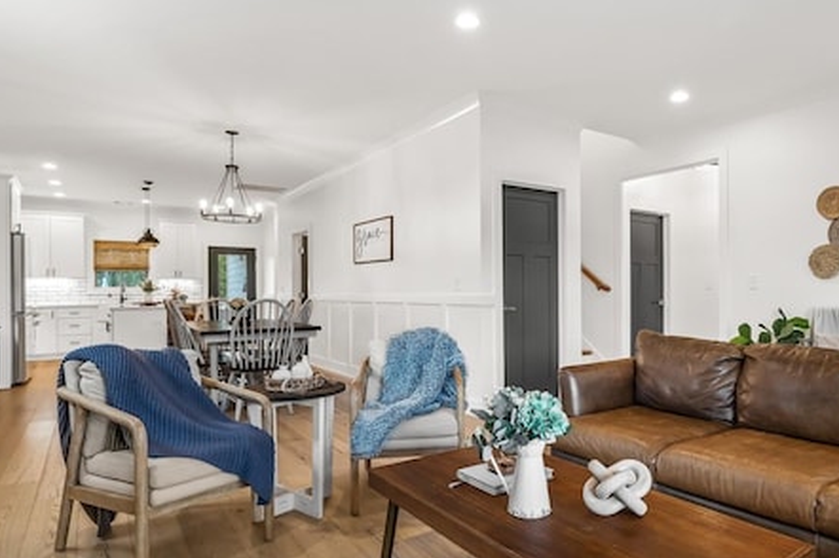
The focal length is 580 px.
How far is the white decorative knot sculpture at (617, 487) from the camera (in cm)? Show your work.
Opposite edges: (582, 486), (652, 486)
Real span ≈ 20.2 cm
Span in the image = 652 - 582 = 70 px
Distance from the camera = focal length · real span / span in the image = 580 · 20.2 / 70 = 167.4 cm
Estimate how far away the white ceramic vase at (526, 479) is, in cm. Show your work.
Opposite edges: (531, 440), (536, 519)
Real span ≈ 23.1 cm
Span in the image = √((536 - 531)² + (519 - 440)²) = 79 px
Distance from the camera = focal length · real span / span in the image = 580 · 23.1 / 79 = 169.6 cm
